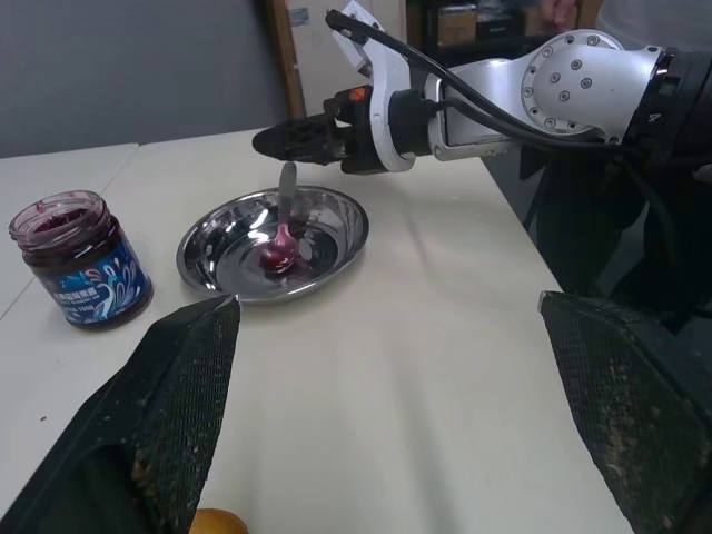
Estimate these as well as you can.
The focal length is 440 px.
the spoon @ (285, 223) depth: 33.7 centimeters.
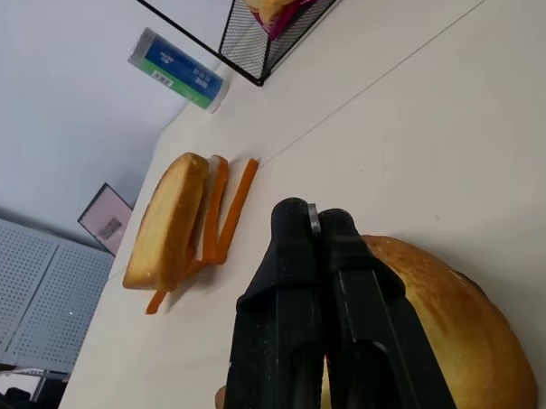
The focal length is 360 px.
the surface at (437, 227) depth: 15.4 centimeters.
